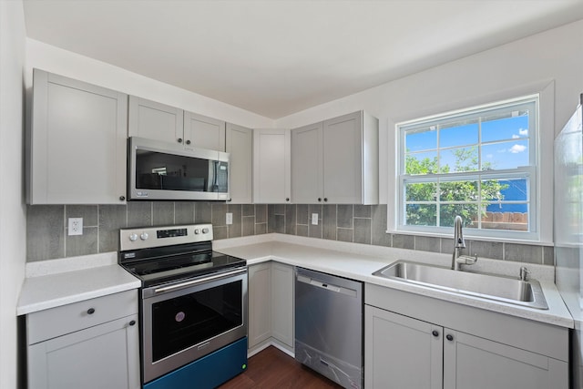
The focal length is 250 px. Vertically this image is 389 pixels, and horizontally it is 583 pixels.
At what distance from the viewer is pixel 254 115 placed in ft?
10.1

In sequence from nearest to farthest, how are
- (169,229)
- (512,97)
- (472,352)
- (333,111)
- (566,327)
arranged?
(566,327) < (472,352) < (512,97) < (169,229) < (333,111)

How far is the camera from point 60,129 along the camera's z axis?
152 cm

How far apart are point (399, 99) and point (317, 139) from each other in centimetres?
79

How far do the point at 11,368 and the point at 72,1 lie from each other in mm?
1743

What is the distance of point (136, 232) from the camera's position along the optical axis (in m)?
1.99

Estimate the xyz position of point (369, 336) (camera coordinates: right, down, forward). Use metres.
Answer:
(0.53, 0.96, 1.70)

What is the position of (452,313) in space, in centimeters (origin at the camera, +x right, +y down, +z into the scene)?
(89, 66, 139)

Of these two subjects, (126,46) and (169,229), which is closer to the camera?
(126,46)

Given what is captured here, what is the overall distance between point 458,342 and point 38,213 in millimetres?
2661

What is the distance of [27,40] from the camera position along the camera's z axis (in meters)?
1.63

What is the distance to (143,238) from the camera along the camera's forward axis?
2.02m

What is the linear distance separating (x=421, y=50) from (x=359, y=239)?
160 centimetres

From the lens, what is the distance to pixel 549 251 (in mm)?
1551

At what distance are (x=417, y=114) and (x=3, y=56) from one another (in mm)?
2369

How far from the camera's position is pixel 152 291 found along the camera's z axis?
5.12 feet

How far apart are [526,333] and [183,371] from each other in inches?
77.4

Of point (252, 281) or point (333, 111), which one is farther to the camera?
point (333, 111)

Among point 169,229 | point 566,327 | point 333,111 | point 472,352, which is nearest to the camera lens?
point 566,327

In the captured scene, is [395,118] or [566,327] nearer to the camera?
[566,327]

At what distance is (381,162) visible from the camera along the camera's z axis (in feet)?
7.52

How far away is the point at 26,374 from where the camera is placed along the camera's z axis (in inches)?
48.3

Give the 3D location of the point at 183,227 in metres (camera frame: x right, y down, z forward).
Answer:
(-0.97, 0.29, 2.27)
